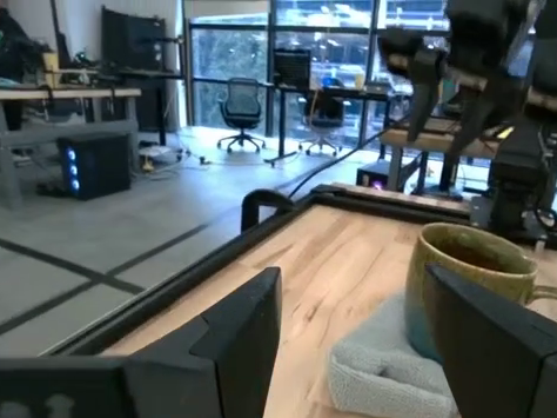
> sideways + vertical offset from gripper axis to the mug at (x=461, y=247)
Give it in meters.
0.134 m to the right, then 0.103 m down
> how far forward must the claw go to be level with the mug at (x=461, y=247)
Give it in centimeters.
~24.8 cm
